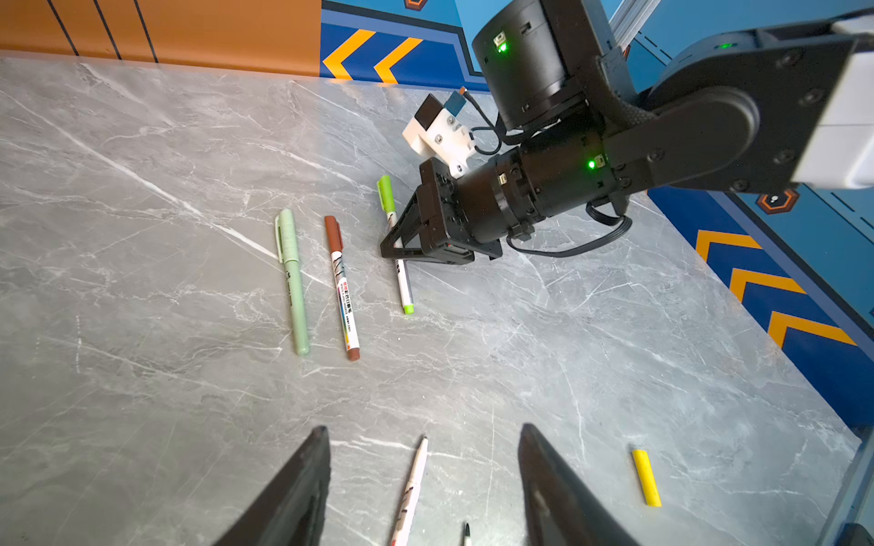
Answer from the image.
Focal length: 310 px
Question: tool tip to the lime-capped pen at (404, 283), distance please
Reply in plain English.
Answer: The lime-capped pen at (404, 283) sits 213 mm from the gripper's fingertips.

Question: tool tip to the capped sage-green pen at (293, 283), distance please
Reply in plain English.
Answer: The capped sage-green pen at (293, 283) sits 210 mm from the gripper's fingertips.

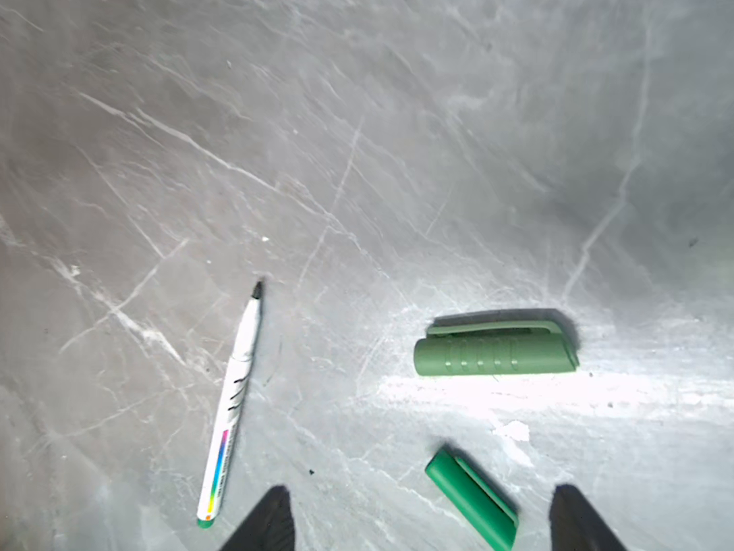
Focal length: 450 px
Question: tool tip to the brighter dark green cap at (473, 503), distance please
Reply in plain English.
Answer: The brighter dark green cap at (473, 503) sits 92 mm from the gripper's fingertips.

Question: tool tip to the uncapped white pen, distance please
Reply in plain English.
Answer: The uncapped white pen sits 151 mm from the gripper's fingertips.

